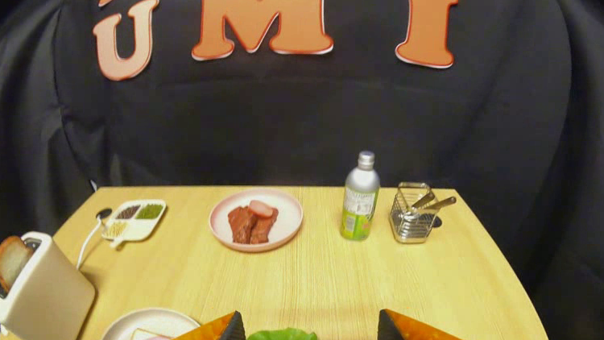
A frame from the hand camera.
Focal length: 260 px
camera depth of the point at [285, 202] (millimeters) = 626
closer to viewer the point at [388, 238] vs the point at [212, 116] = point at [388, 238]
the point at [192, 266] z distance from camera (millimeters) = 435
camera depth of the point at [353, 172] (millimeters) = 460
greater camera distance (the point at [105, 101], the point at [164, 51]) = point at [105, 101]
